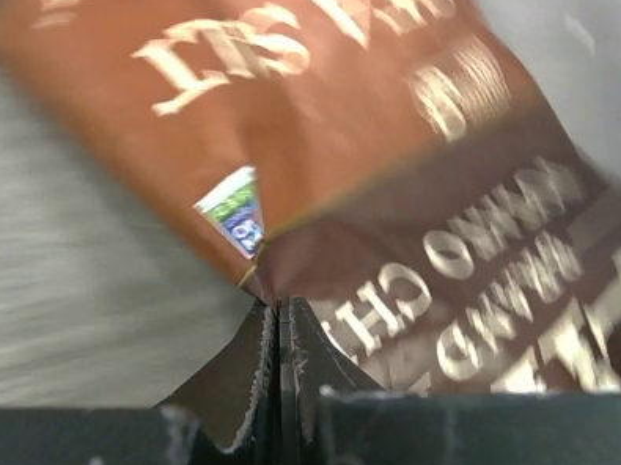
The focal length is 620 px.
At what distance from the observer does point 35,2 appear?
0.505 ft

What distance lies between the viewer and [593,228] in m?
0.179

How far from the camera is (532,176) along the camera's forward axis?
0.181 meters

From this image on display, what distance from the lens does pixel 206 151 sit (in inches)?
6.10

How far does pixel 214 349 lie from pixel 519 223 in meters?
0.102

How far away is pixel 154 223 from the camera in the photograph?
0.662 ft

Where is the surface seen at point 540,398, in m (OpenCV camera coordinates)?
(0.013, 0.010, 0.036)

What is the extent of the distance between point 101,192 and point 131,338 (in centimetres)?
4.8

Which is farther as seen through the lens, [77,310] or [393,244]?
[77,310]

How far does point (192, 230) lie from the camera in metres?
0.149

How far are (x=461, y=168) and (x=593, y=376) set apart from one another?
6.6cm

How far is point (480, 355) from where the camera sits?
6.21 inches

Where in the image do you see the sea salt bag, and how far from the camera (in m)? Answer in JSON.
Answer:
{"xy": [264, 62], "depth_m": 0.165}

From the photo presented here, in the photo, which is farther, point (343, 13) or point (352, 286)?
point (343, 13)

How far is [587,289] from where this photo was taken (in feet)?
0.556

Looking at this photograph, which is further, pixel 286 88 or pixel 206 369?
pixel 286 88

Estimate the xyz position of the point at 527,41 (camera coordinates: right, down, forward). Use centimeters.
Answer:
(8.8, -7.8, 25.2)
